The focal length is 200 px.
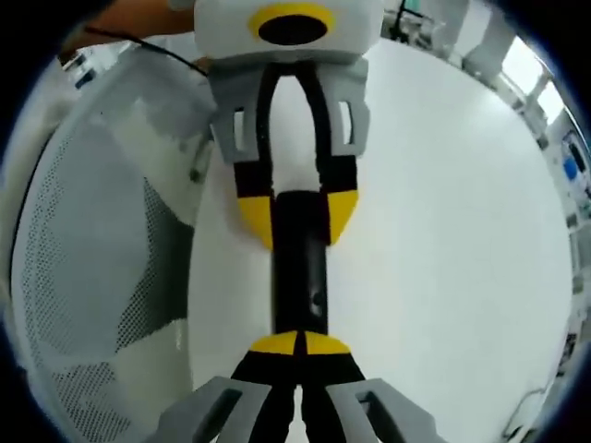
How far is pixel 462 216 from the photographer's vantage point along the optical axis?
15.8 cm

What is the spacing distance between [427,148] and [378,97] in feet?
0.34

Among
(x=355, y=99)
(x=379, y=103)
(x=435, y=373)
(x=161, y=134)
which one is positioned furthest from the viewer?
(x=161, y=134)

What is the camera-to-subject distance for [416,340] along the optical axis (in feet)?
0.43

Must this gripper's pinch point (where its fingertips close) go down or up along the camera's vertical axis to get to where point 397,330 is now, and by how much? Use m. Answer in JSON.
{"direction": "down", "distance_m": 0.024}

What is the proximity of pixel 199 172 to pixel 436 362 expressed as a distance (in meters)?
1.33

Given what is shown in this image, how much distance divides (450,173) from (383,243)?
13.9 cm

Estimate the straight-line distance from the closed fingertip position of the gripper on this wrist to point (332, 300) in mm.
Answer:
24

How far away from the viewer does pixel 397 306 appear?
5.50 inches

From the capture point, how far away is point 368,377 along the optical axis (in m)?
0.12

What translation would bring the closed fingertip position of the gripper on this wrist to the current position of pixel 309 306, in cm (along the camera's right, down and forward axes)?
(-0.2, -0.6, 0.2)

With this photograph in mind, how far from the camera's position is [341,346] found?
3.16 inches

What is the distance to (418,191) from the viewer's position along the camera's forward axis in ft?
0.55

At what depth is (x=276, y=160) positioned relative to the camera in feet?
0.59

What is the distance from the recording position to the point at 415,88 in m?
0.22

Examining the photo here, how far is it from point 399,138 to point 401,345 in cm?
21.6

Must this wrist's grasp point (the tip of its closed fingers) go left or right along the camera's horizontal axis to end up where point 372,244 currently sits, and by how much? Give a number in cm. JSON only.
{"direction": "right", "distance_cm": 5.2}

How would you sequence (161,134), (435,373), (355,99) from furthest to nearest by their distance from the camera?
(161,134) → (435,373) → (355,99)

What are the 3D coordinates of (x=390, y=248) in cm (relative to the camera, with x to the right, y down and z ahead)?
(7.9, 1.1, 15.3)

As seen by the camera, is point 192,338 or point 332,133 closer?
point 332,133

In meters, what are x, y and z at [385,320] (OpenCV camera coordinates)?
(0.072, 0.069, 0.137)

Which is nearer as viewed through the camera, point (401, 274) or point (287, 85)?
point (401, 274)

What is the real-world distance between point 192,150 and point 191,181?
19.1cm

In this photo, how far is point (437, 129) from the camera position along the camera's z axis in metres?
0.19

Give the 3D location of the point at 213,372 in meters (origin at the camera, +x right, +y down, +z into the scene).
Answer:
(-0.072, 0.118, 0.128)

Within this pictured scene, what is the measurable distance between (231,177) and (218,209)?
3.4 centimetres
